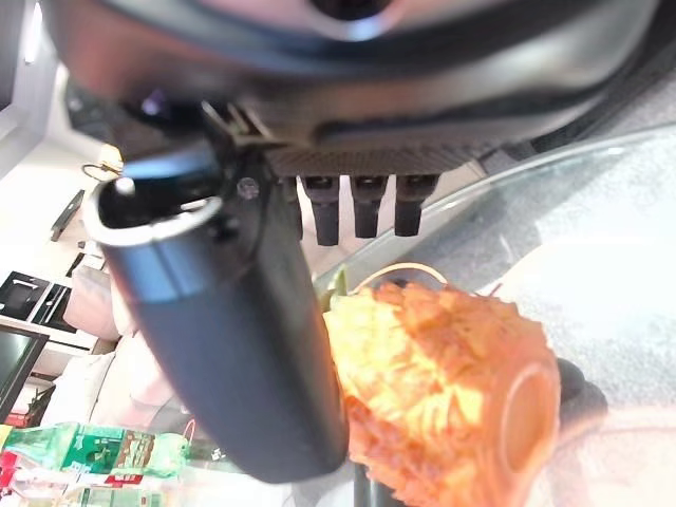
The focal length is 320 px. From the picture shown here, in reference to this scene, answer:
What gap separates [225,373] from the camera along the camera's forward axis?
0.063 metres

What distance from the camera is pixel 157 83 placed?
0.155 feet

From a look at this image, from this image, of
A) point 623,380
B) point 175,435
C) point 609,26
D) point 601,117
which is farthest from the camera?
point 601,117

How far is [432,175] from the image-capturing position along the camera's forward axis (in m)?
0.095

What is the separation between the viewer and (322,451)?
0.083 meters

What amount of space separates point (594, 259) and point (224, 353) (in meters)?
0.550

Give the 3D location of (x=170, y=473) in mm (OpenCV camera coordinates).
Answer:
(-227, 295, 437)

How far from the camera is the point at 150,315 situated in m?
0.056

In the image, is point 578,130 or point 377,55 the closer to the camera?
point 377,55

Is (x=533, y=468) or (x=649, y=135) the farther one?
(x=649, y=135)

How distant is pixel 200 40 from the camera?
0.137 ft

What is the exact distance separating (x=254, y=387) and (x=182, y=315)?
0.87 inches

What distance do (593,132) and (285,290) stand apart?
2.222ft

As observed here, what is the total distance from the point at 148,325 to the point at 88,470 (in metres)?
0.477

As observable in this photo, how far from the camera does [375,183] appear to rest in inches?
4.51

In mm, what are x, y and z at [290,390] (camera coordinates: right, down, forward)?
(-10, 29, 71)

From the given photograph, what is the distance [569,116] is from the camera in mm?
55

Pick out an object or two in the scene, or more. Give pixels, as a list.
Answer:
- pineapple (445, 392)
